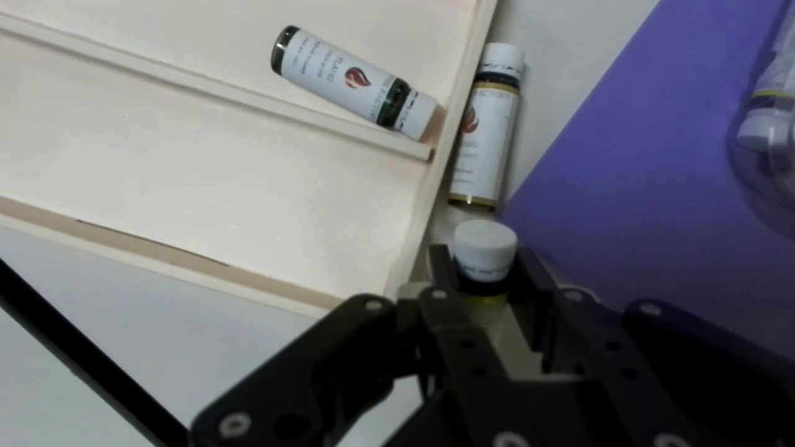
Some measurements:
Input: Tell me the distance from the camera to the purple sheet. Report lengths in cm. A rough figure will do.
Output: Roughly 24cm.
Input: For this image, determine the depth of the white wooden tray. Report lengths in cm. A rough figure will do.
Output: It's about 23cm away.
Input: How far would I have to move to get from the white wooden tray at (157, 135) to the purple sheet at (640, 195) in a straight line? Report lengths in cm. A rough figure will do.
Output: About 25cm apart.
